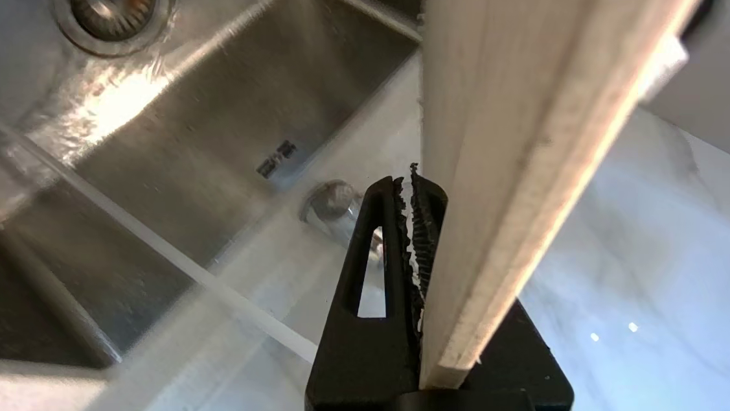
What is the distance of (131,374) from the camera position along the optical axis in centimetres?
38.0

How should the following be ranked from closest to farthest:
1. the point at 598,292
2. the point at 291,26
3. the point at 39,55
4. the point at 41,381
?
the point at 41,381
the point at 39,55
the point at 598,292
the point at 291,26

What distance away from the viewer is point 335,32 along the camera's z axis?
0.554 m

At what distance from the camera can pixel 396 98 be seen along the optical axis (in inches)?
20.92

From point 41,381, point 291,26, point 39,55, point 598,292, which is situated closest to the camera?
point 41,381

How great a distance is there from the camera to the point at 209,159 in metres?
0.469

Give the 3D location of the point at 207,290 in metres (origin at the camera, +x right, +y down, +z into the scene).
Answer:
(-0.161, 0.086, 0.423)

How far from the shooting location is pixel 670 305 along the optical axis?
19.25 inches

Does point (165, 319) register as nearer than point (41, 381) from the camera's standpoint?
No

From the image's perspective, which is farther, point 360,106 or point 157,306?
point 360,106

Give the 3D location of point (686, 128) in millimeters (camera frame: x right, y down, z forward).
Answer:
(493, -119, 623)

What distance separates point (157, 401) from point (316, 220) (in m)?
0.246

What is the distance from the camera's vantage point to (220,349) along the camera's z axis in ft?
1.398

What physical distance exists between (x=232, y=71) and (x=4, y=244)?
30.1 centimetres

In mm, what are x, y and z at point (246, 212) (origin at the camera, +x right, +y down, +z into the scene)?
(-128, 7, 446)

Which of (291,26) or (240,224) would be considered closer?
(240,224)

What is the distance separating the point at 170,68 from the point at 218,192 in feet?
0.575

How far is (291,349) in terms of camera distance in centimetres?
43.9

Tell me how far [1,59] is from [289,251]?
308 millimetres

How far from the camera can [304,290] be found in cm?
45.1

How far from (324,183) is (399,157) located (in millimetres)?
96

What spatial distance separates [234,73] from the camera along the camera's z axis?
1.700 ft
